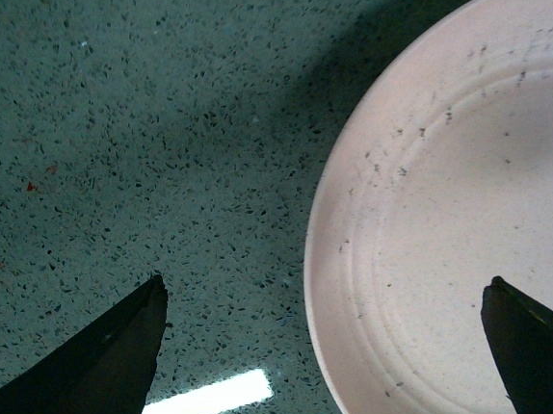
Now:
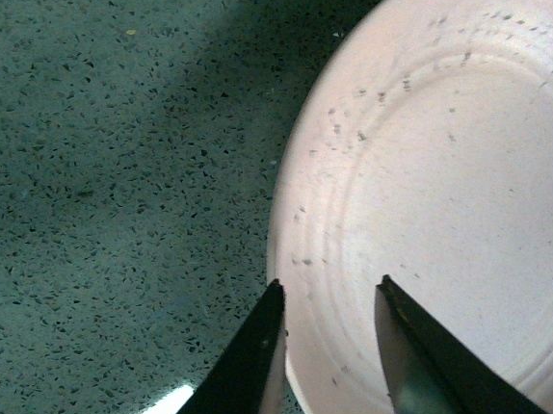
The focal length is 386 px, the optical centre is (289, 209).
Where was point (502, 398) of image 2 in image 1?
on the gripper
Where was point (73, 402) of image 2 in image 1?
out of view
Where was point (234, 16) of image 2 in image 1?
out of view
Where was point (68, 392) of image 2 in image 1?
out of view
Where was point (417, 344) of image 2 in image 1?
on the gripper
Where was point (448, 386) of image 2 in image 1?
on the gripper
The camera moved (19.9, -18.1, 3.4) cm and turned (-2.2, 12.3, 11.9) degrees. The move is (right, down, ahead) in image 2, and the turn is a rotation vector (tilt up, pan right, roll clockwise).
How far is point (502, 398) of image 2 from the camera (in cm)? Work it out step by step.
Same point in image 1: it moves with the camera, so can't triangulate
Estimated depth ≈ 6.2 cm
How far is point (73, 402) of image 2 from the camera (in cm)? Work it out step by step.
Same point in image 1: out of view, so can't triangulate
Estimated depth ≈ 15.8 cm
